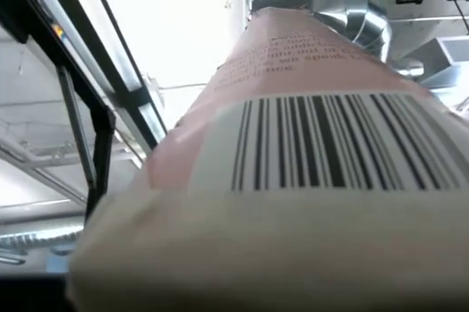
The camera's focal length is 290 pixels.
Operator: How long is the barcode please in centimeters? A rough figure will do. Just the number.
Robot: 4
